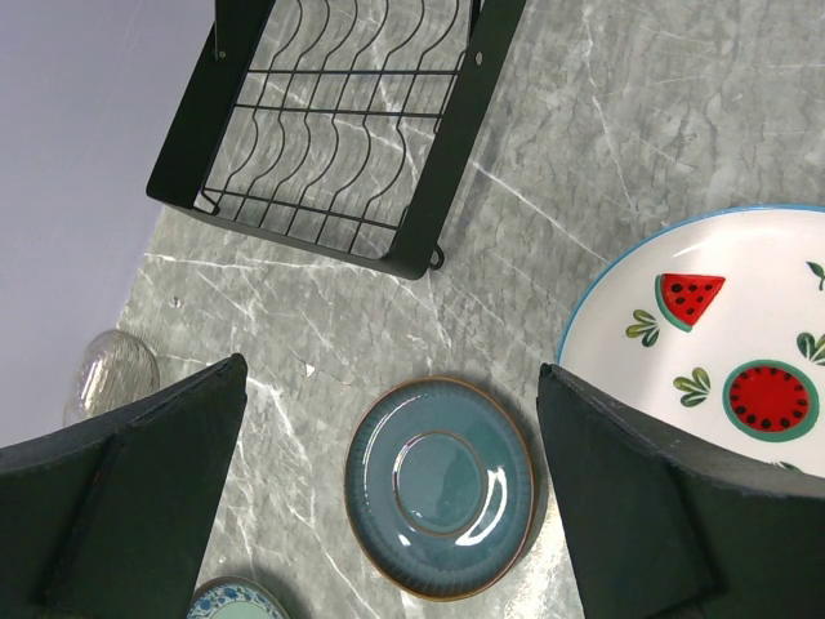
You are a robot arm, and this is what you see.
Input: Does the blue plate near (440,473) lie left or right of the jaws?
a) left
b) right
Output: b
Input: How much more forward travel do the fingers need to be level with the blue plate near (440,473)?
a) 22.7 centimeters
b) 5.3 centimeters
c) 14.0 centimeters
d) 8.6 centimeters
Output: b
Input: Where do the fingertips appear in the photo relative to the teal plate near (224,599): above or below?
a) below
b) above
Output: b
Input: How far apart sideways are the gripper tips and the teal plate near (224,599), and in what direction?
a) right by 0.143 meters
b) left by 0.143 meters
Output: b
